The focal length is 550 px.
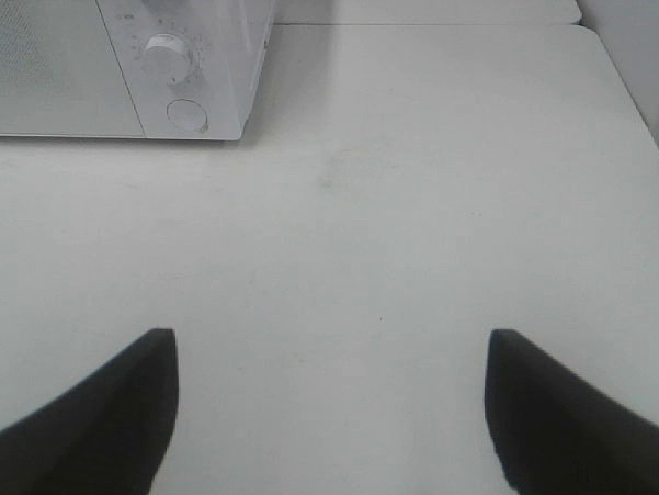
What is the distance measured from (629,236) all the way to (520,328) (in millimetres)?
137

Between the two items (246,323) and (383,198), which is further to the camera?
(383,198)

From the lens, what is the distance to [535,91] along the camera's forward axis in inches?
22.82

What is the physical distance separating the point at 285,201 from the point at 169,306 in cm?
13.7

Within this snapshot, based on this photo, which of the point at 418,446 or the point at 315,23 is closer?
the point at 418,446

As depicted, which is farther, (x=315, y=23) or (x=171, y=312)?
(x=315, y=23)

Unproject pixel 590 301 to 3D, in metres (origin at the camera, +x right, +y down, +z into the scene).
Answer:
(0.193, 0.040, 0.409)

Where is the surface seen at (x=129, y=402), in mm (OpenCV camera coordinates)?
(-32, 25, 90)

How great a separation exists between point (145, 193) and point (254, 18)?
21.3cm

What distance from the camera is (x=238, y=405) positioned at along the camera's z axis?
1.202 ft

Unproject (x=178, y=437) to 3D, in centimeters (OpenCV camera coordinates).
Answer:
(-9.6, 12.0, 35.5)

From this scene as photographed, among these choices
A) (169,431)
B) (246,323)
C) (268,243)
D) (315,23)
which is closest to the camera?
(169,431)

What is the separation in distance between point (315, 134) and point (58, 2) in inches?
9.58

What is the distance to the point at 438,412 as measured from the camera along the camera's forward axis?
1.175 feet

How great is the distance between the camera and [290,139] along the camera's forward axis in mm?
543

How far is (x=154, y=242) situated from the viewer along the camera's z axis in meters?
0.461

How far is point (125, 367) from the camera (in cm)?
9.7

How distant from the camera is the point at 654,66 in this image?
1.731ft

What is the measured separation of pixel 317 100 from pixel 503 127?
195mm

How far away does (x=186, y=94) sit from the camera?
1.583 ft

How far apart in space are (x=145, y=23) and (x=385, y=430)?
353mm

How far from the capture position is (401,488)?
1.082 ft

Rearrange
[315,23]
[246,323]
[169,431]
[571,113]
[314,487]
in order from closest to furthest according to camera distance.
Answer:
[169,431]
[314,487]
[246,323]
[571,113]
[315,23]
